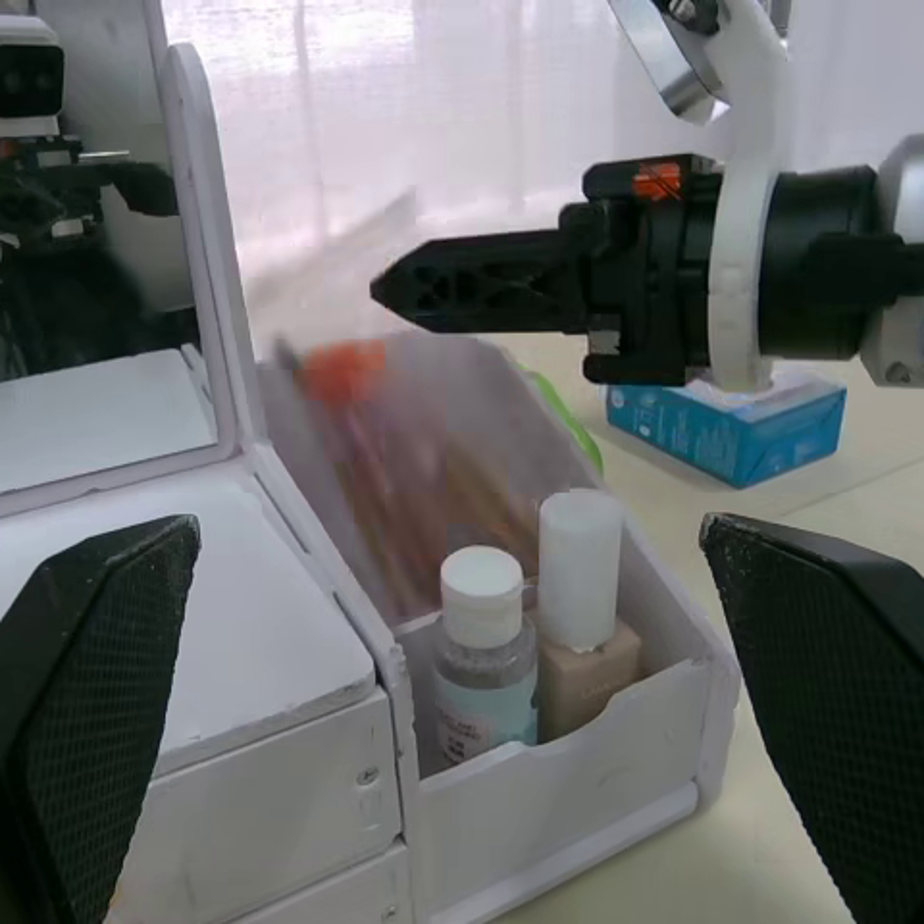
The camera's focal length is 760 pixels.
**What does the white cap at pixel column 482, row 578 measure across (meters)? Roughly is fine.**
Approximately 0.02 meters

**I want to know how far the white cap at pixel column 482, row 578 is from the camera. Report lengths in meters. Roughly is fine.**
Approximately 0.21 meters

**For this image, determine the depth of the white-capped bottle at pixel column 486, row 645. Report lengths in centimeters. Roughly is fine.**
Approximately 21 centimeters

